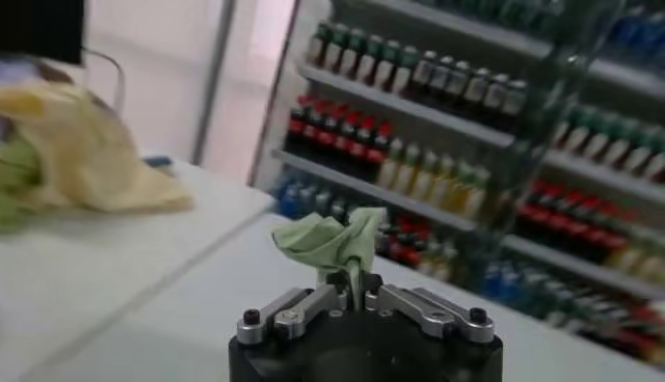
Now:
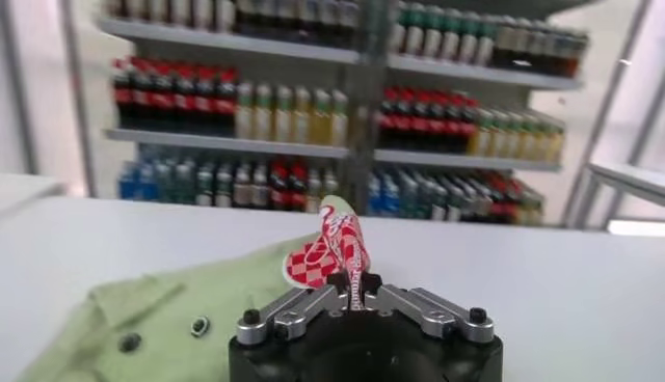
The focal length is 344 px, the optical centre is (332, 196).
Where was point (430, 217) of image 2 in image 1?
[544, 318]
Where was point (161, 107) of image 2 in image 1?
[320, 141]
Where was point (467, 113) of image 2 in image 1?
[614, 225]
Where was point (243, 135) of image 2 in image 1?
[382, 184]
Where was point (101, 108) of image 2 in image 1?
[274, 131]
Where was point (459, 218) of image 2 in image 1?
[578, 331]
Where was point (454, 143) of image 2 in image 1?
[593, 252]
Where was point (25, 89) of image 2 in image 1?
[214, 98]
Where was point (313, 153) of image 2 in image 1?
[441, 218]
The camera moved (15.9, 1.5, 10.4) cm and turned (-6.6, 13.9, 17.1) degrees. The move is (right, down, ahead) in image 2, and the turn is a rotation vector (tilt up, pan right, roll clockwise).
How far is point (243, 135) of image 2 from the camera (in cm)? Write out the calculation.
In image 1: (382, 184)
Lens distortion: small
Corrected for the turn = (382, 184) rotated by (6.6, -13.9, -17.1) degrees = (288, 143)
Parallax in x = 288 - 243 = 45 px
Pixels from centre = 288 - 332 = -44 px
Depth = (focal length * move right - pixels from centre * move ahead) / parallax = (344 * 15.9 - (-44) * 10.4) / 45 = (5469.6 - (-457.6)) / 45 = 5927.2 / 45 = 131.7 cm
